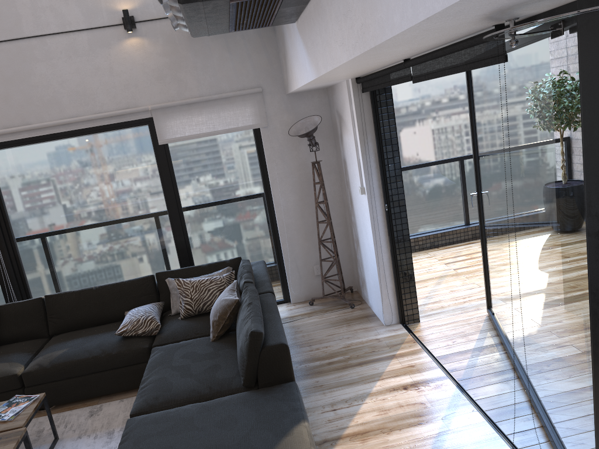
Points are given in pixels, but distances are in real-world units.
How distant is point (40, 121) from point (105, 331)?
198 centimetres

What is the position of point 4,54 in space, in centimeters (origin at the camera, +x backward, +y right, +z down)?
(-450, -256, -155)

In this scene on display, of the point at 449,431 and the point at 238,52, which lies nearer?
the point at 449,431

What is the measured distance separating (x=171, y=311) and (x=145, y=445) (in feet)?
6.13

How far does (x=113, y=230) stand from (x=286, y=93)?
2.11 metres

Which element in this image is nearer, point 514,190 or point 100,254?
point 514,190

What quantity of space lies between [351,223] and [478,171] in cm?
136

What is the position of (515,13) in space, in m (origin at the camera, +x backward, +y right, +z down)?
(-1.66, 0.69, -0.70)

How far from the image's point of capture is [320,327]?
15.1 ft

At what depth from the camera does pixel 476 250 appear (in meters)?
6.12

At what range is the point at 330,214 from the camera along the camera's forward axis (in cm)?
518

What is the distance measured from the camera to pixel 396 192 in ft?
13.8

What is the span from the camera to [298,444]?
244cm

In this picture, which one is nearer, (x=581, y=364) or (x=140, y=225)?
(x=581, y=364)

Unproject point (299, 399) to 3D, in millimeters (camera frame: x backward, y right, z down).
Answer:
(-2870, -2, 922)

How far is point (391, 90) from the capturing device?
4026 millimetres

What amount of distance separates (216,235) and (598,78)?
403 centimetres

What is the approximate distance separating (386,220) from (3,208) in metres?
3.51

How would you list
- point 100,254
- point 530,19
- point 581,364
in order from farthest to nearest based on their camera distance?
point 100,254, point 581,364, point 530,19

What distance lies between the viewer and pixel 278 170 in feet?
16.5

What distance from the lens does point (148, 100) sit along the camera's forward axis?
15.5 feet

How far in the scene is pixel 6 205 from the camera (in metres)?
4.82

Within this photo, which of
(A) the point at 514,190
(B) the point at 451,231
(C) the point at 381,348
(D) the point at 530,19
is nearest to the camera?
(D) the point at 530,19
